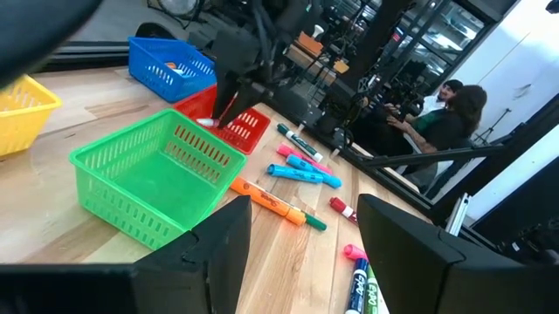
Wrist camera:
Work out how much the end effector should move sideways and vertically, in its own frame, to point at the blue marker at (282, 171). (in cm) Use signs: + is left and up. [+0.9, -12.2]
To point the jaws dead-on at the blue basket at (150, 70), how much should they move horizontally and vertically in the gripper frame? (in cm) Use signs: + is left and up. [+21.7, +3.7]
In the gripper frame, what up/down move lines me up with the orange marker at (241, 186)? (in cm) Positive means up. -10.6
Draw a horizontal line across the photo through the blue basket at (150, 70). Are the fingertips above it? no
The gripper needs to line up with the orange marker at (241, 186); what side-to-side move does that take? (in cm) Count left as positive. +6.4
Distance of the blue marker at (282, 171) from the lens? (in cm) 46.6
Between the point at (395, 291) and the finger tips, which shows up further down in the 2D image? the point at (395, 291)
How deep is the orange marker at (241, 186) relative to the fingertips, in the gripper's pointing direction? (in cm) 24.5
